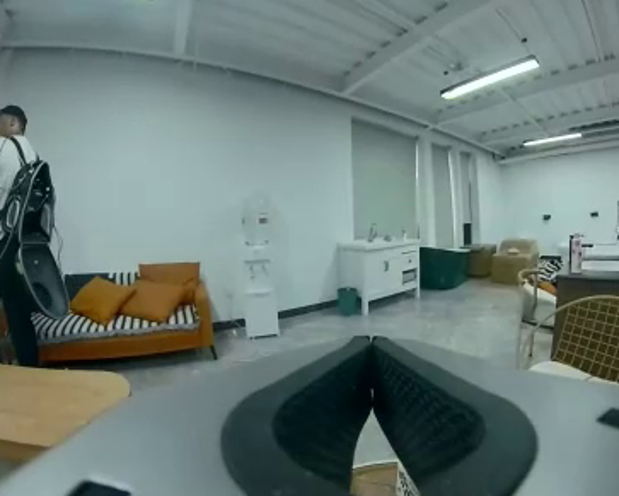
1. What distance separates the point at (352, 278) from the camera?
Depth: 2975 millimeters.
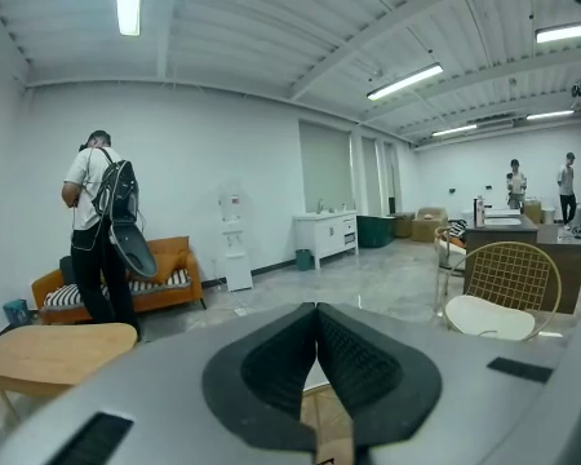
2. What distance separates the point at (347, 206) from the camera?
Depth: 3866 millimeters.
